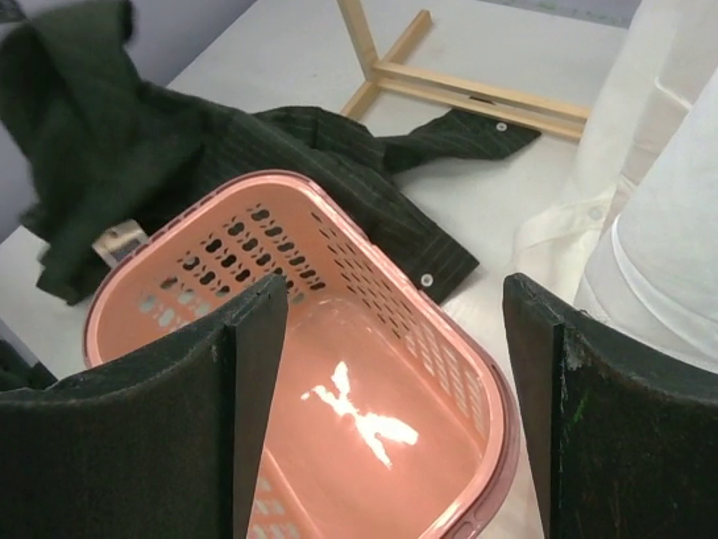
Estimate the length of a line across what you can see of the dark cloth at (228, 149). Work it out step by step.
True size ≈ 48.2 cm
Endpoints: (21, 150), (521, 148)
Apparent size = sqrt((521 - 21)^2 + (150 - 148)^2) = 500 px
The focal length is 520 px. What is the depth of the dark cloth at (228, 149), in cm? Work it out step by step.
Distance from the camera = focal length * true size / apparent size = 520 * 48.2 / 500 = 50.1 cm
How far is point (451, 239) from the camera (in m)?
0.513
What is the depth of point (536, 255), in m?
0.485
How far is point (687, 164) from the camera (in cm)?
17.1
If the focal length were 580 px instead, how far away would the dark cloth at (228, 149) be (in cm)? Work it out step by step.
Distance from the camera = focal length * true size / apparent size = 580 * 48.2 / 500 = 55.9 cm
